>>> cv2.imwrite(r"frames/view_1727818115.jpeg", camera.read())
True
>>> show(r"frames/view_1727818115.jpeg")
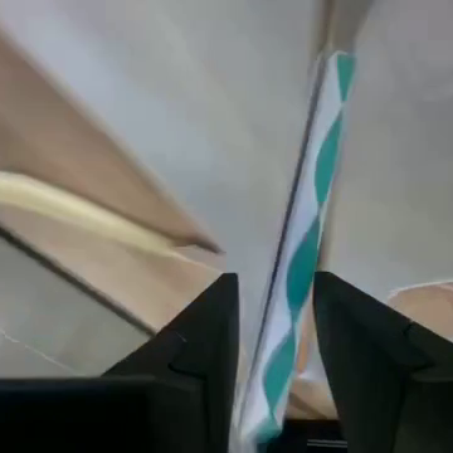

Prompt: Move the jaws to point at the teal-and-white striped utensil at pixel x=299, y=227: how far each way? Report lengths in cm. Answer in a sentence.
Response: That's 0.3 centimeters to the right and 1.8 centimeters up.

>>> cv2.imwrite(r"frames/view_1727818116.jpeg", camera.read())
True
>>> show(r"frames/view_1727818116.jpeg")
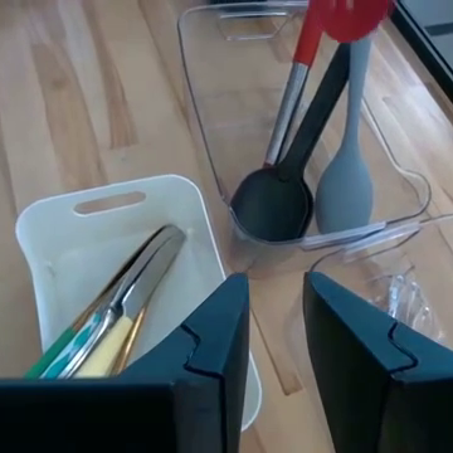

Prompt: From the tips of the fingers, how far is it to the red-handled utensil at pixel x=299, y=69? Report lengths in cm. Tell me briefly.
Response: Approximately 34.4 centimeters.

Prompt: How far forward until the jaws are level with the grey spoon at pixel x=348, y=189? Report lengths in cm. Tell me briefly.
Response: About 28.5 centimeters, forward only.

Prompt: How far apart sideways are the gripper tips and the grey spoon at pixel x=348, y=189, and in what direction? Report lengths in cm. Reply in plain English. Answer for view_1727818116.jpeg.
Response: Roughly 8.8 centimeters to the right for the grey spoon at pixel x=348, y=189.

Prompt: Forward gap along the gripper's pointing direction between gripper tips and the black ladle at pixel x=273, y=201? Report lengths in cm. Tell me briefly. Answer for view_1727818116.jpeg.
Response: 27.0 centimeters more.

